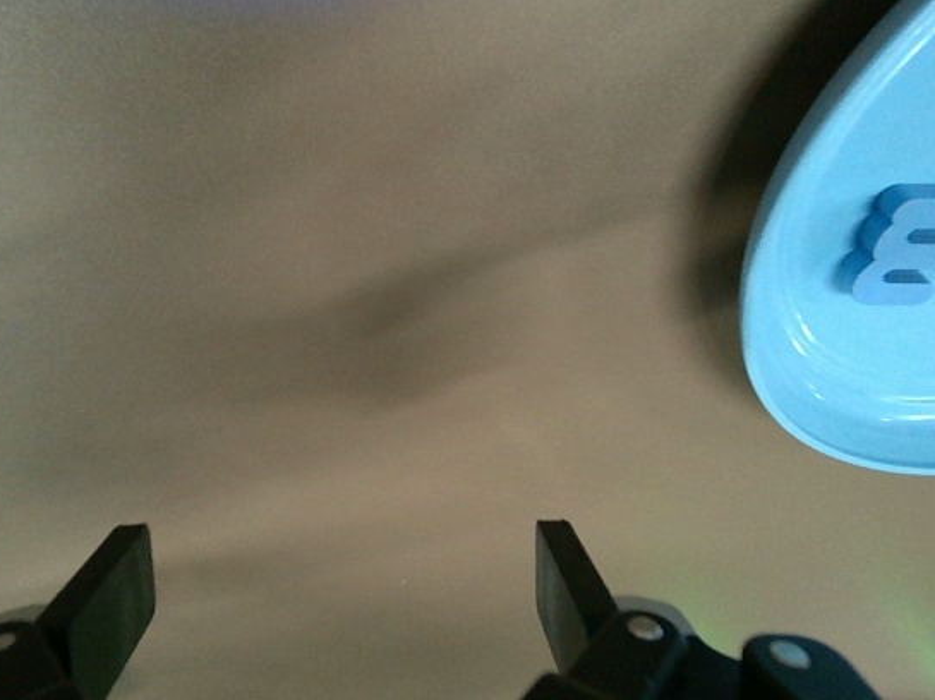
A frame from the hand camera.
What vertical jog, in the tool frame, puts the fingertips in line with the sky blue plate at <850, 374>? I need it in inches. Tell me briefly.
1 in up.
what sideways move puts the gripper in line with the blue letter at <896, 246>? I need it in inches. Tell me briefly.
Roughly 6 in to the right.
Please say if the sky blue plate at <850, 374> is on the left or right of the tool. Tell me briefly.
Looks like right.
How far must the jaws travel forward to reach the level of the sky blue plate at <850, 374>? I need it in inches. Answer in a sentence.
It's 2 in.
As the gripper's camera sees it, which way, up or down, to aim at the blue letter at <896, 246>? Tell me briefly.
Up, as the camera sees it.
